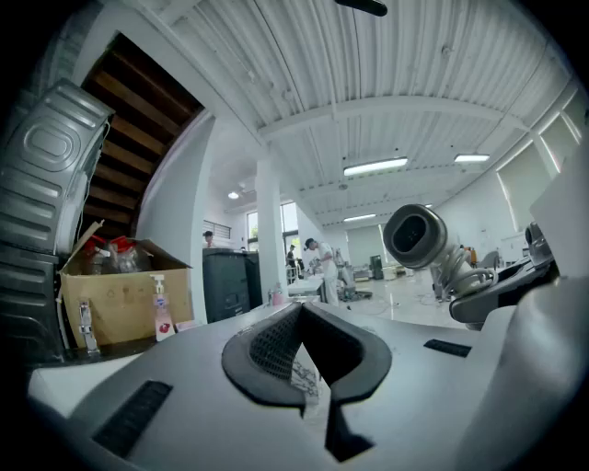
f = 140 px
Tell me how far into the scene the hair dryer at column 418, row 236 sits, measured from the camera. Report lengths in mm. Return JSON.
Answer:
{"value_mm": 133}
Tell me how far into the scene the point at column 336, row 147 sits, measured from the camera. Report lengths in mm. Return JSON.
Answer:
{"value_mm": 2013}
Tell me how far into the scene the point at column 272, row 139 sits, measured from the camera. Report lengths in mm. Return JSON.
Answer:
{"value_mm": 1626}
Tell me how far into the scene the point at column 202, row 139 sits, measured from the camera. Report lengths in mm. Return JSON.
Answer:
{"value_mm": 1065}
Tell me how far into the scene the point at column 204, row 277 sits, measured from the camera. Report lengths in mm. Return JSON.
Answer:
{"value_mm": 1023}
Tell me how far into the scene the point at column 243, row 122 sits, measured from the camera. Report lengths in mm. Return JSON.
Answer:
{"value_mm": 1214}
Looking at this photo, what's the depth of the point at column 216, row 298? Report lengths in mm. Return JSON.
Answer:
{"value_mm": 1009}
How far does the camera sit from the point at column 183, row 163? Report lengths in mm. Return JSON.
Answer:
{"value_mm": 1099}
